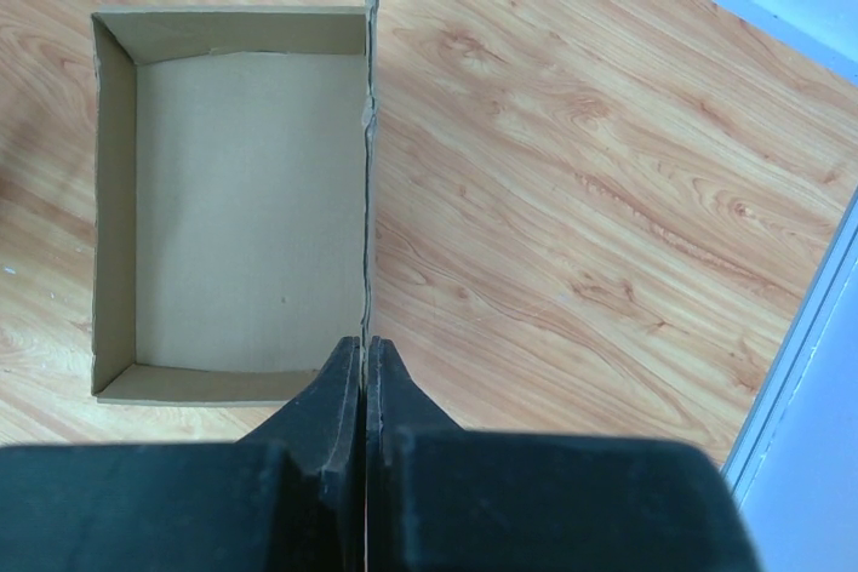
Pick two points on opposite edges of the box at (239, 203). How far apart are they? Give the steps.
Real size ≈ 19.7 cm
Edge pixels: (97, 203), (371, 203)
Apparent size = 371 − 97 = 274 px
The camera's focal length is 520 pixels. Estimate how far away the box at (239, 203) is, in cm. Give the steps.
Depth = focal length × real size ÷ apparent size = 520 × 19.7 ÷ 274 = 37.4 cm
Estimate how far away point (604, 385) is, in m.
0.43
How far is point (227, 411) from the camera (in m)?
0.40
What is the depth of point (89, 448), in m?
0.03
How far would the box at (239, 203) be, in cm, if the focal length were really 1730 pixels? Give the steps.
Depth = focal length × real size ÷ apparent size = 1730 × 19.7 ÷ 274 = 124.4 cm
